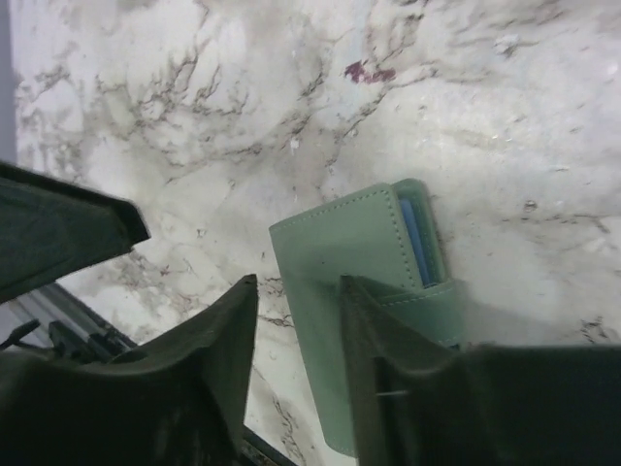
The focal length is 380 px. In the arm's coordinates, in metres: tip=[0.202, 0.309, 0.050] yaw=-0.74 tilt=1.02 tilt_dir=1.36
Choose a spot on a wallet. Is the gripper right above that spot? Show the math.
Wallet: pixel (374, 235)
Spot straight below the gripper: (323, 280)
Gap right in the picture ≈ 0.026 m
Gap up in the picture ≈ 0.019 m
Picture right, in the arm's axes = (cos(yaw), sin(yaw)) = (cos(-0.74), sin(-0.74)) = (0.738, -0.674)
Picture up, in the arm's axes = (-sin(yaw), cos(yaw)) = (0.674, 0.738)
Move = gap right × picture right + gap up × picture up = 0.026 × (0.738, -0.674) + 0.019 × (0.674, 0.738) = (0.032, -0.004) m
New position = tip + move = (0.202, 0.309) + (0.032, -0.004) = (0.234, 0.305) m
Distance to move = √(0.032² + (-0.004)²) = 0.032 m
Lined up (within 0.02 m)? 0.032 ≥ 0.02, so no
